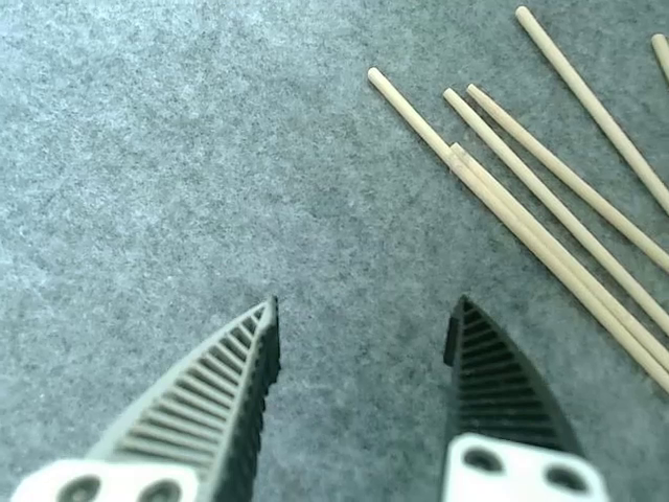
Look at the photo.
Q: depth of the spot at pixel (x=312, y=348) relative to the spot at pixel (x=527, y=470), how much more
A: around 10.6 cm
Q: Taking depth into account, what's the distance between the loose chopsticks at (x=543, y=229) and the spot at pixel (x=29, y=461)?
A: around 21.0 cm
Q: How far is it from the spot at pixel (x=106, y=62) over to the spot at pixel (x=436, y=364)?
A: around 18.2 cm
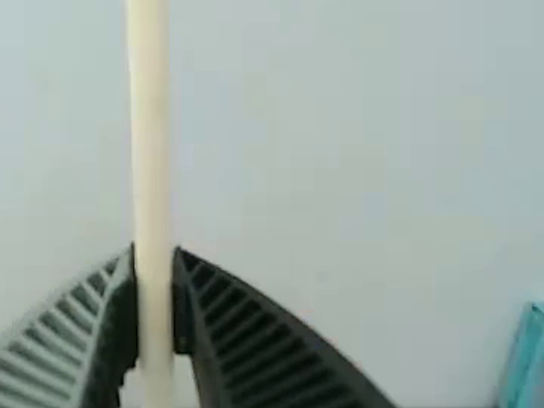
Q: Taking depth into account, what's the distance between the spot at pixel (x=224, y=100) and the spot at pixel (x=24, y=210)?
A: around 14.6 cm
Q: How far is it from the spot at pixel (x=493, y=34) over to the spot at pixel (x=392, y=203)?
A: around 14.2 cm
